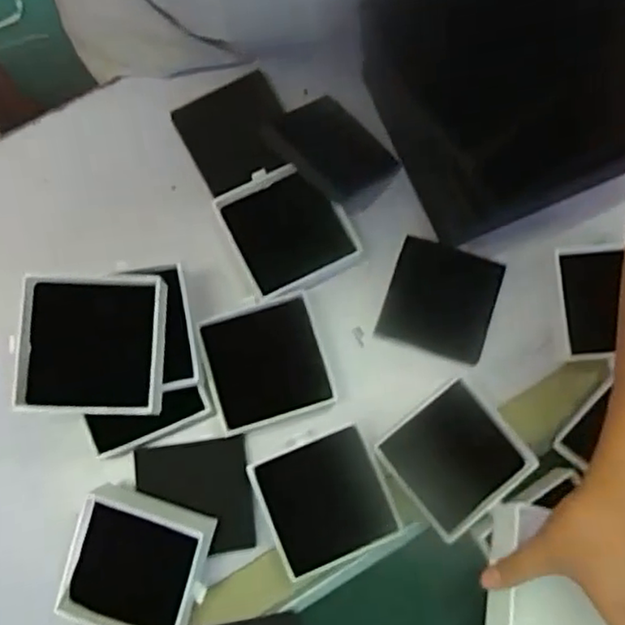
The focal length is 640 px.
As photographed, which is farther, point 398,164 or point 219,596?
point 398,164

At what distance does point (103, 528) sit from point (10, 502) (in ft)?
0.304

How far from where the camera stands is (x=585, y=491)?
35.4 centimetres

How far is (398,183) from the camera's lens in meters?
0.541

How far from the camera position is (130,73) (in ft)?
1.795

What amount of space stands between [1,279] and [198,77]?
232 millimetres

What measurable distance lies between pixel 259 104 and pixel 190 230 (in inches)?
4.63

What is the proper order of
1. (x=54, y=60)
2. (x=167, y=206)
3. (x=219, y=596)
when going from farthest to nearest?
(x=54, y=60) → (x=167, y=206) → (x=219, y=596)

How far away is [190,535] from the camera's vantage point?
0.429 m

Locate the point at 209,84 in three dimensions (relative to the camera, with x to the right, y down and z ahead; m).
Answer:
(-0.085, -0.190, 0.541)

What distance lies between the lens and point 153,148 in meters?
0.547

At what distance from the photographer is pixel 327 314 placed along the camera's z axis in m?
0.512

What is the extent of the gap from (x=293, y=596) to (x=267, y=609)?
2.2 centimetres

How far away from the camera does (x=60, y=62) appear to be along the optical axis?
1.464 metres

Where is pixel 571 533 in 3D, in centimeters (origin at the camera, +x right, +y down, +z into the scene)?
(15.1, 12.9, 36.7)

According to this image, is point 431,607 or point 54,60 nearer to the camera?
point 431,607

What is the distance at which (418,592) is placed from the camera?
59.8 cm

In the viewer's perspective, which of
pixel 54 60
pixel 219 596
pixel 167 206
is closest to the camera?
pixel 219 596

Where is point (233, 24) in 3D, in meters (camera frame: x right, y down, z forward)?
(-0.058, -0.211, 0.477)

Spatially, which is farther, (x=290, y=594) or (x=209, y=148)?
(x=209, y=148)

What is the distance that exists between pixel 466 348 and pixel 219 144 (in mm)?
262

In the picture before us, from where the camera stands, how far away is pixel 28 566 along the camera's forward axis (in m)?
0.484

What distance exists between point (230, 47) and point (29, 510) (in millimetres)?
393
